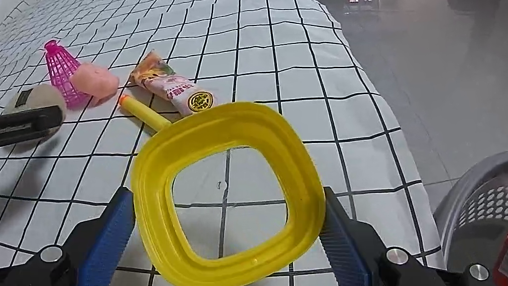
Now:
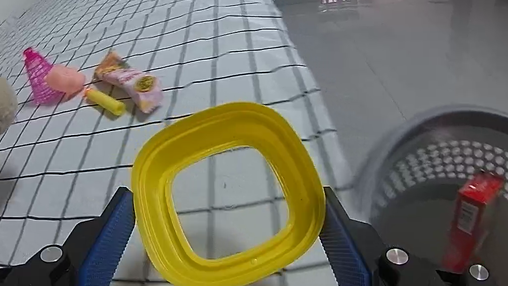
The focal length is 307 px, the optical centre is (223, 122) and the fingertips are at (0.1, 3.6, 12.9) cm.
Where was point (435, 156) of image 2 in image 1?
[490, 199]
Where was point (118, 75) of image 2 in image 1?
[164, 86]
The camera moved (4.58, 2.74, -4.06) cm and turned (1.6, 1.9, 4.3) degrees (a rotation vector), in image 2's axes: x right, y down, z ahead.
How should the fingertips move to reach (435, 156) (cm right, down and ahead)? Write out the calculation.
Match in image 1: (490, 199)
Lens distortion: too large to triangulate
Estimated depth ≈ 25.5 cm
Right of the camera ≈ 21.4 cm
Down from the camera ≈ 3.4 cm
Offset = (right, down, depth) - fingertips = (21.4, 3.4, 25.5) - (0.1, 3.6, 12.9) = (21.3, -0.2, 12.6) cm
Between the fingers? no
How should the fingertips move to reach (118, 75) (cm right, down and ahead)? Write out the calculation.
Match in image 1: (164, 86)
Lens distortion: too large to triangulate
Estimated depth ≈ 29.6 cm
Right of the camera ≈ -10.6 cm
Down from the camera ≈ -4.7 cm
Offset = (right, down, depth) - fingertips = (-10.6, -4.7, 29.6) - (0.1, 3.6, 12.9) = (-10.7, -8.3, 16.7) cm
Between the fingers? no
